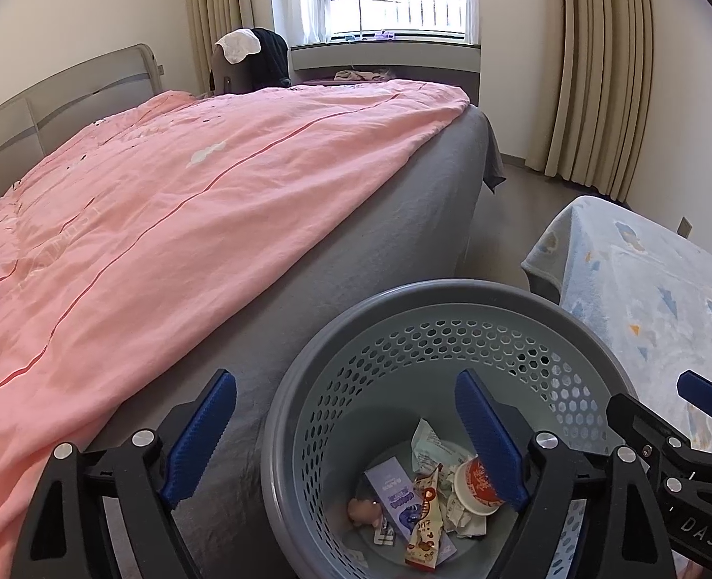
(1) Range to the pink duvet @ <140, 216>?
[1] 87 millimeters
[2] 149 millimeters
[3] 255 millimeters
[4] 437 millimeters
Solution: 3
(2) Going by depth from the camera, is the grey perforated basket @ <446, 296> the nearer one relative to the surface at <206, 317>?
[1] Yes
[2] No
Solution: 2
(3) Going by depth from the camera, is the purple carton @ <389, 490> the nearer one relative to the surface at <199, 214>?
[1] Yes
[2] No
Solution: 2
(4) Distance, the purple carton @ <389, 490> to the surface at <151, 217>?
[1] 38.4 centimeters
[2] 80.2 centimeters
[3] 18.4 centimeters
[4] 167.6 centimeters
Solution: 1
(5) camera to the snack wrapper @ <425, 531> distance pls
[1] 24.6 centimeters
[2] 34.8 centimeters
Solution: 1
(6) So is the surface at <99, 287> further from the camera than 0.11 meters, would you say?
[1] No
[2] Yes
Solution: 2
